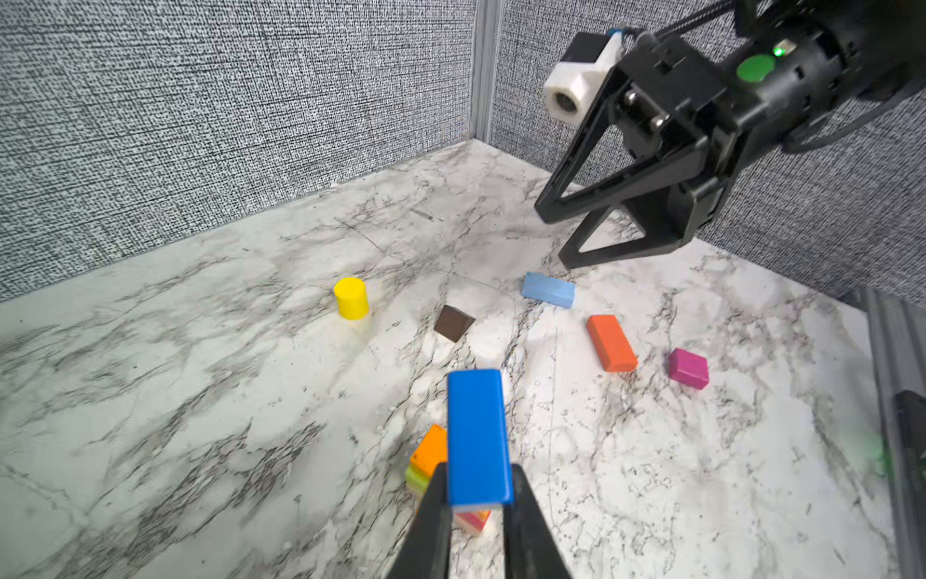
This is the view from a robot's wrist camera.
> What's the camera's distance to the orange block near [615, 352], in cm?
32.4
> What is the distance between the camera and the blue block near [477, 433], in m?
0.080
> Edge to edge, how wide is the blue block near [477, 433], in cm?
1.5
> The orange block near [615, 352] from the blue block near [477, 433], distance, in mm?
281
